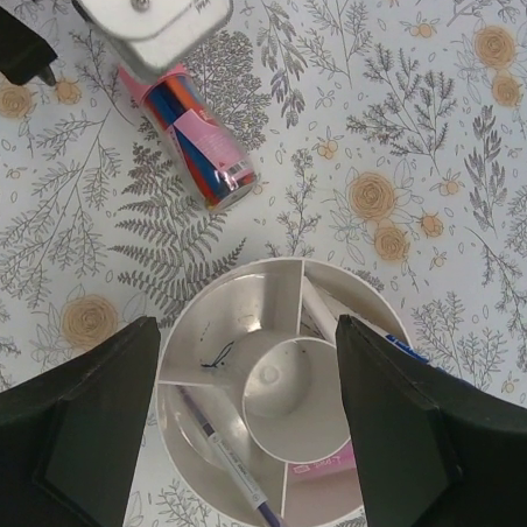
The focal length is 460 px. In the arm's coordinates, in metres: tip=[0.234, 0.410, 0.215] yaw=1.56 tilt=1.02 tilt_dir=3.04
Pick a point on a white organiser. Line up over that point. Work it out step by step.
White organiser: pixel (226, 344)
Going straight down, the gripper lands at: (213, 329)
Gap right in the image: about 0.010 m
Gap up in the image: about -0.010 m
Image right, in the arm's axes = (cos(yaw), sin(yaw)) = (cos(1.56), sin(1.56)) = (0.011, 1.000)
Image up, in the arm's axes = (-sin(yaw), cos(yaw)) = (-1.000, 0.011)
Move = gap right * image right + gap up * image up = 0.010 * (0.011, 1.000) + (-0.010) * (-1.000, 0.011) = (0.010, 0.010) m
Target = tip + move = (0.234, 0.410) + (0.010, 0.010) = (0.244, 0.420) m
Length of the move = sqrt(0.010^2 + 0.010^2) = 0.014 m
Lined up to begin with (within 0.02 m)? 0.014 < 0.02, so yes
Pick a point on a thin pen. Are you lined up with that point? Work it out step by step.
Thin pen: pixel (239, 475)
Going straight down, the gripper lands at: (213, 329)
Gap right in the image: about 0.013 m
Gap up in the image: about -0.080 m
Image right, in the arm's axes = (cos(yaw), sin(yaw)) = (cos(1.56), sin(1.56)) = (0.011, 1.000)
Image up, in the arm's axes = (-sin(yaw), cos(yaw)) = (-1.000, 0.011)
Move = gap right * image right + gap up * image up = 0.013 * (0.011, 1.000) + (-0.080) * (-1.000, 0.011) = (0.080, 0.012) m
Target = tip + move = (0.234, 0.410) + (0.080, 0.012) = (0.314, 0.422) m
Length of the move = sqrt(0.080^2 + 0.012^2) = 0.081 m
Lined up (within 0.02 m)? 0.081 >= 0.02, so no
